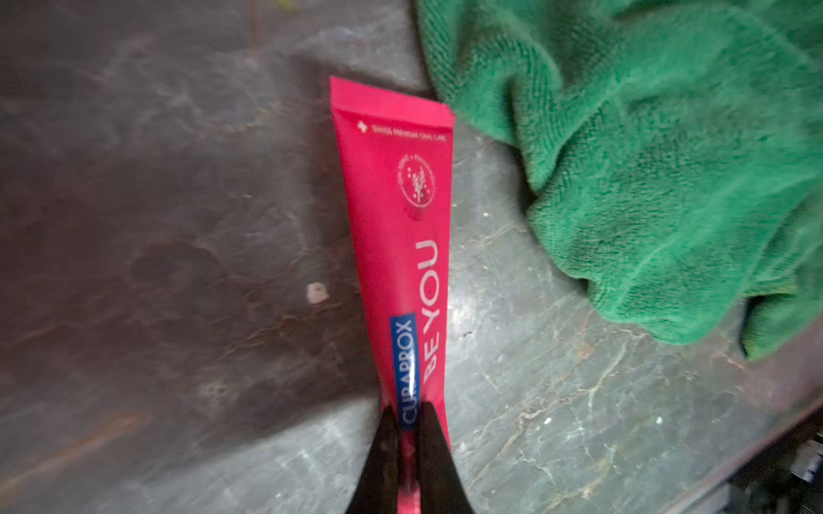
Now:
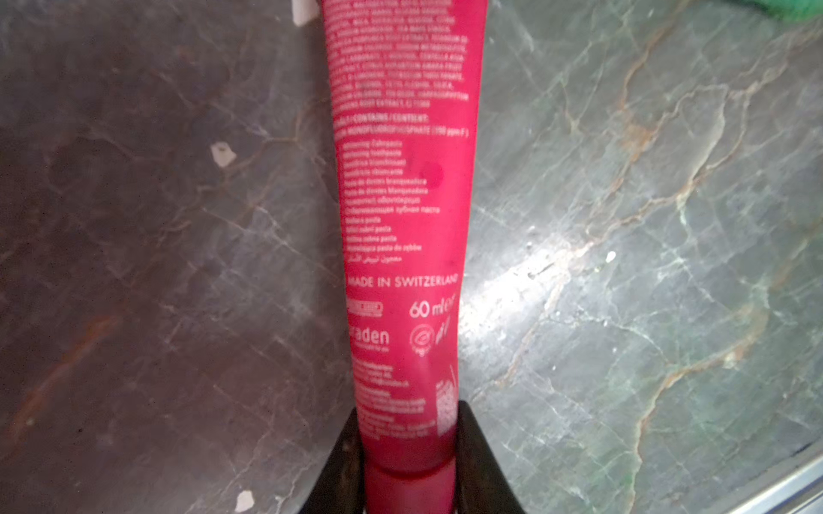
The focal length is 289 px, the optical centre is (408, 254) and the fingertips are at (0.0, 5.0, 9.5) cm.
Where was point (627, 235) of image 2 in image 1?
[560, 409]
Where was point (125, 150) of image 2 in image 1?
[226, 267]
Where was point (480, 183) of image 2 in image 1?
[492, 358]
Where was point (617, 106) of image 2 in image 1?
[580, 328]
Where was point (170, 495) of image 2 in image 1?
out of view
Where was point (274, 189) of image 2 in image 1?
[349, 331]
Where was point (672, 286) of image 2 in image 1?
[572, 444]
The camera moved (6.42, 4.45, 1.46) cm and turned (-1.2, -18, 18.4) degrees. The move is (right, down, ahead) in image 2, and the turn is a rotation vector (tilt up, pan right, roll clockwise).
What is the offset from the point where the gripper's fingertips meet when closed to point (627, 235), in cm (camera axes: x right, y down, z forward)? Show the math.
In image 1: (560, 409)
Lens distortion: small
Corrected for the turn = (560, 409) rotated by (1.2, 18, -18.4) degrees = (760, 358)
Shift in x = 760 - 627 = 133 px
Pixels from centre = 760 - 408 = 352 px
Depth = (focal length * move right - pixels from centre * move ahead) / shift = (289 * 6.42 - 352 * 1.46) / 133 = (1855.38 - 513.92) / 133 = 1341.46 / 133 = 10.1 cm
Right of the camera = (x - centre x) * depth / focal length = (627 - 408) * 10.1 / 289 = 7.7 cm
Down from the camera = (y - centre y) * depth / focal length = (235 - 254) * 10.1 / 289 = -0.7 cm
From the fingertips = (right, down, depth) - fingertips = (7.7, -0.7, 10.1) - (0.0, 5.0, 9.5) = (7.7, -5.7, 0.6) cm
Between the fingers? no
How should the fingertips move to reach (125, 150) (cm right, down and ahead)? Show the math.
In image 1: (226, 267)
Lens distortion: small
Corrected for the turn = (226, 267) rotated by (1.2, 18, -18.4) degrees = (344, 296)
Shift in x = 344 - 125 = 219 px
Pixels from centre = 344 - 408 = -64 px
Depth = (focal length * move right - pixels from centre * move ahead) / shift = (289 * 6.42 - (-64) * 1.46) / 219 = (1855.38 - (-93.44)) / 219 = 1948.82 / 219 = 8.9 cm
Right of the camera: about -8.8 cm
Down from the camera: about -3.0 cm
From the fingertips = (right, down, depth) - fingertips = (-8.8, -3.0, 8.9) - (0.0, 5.0, 9.5) = (-8.8, -8.0, -0.6) cm
Between the fingers? no
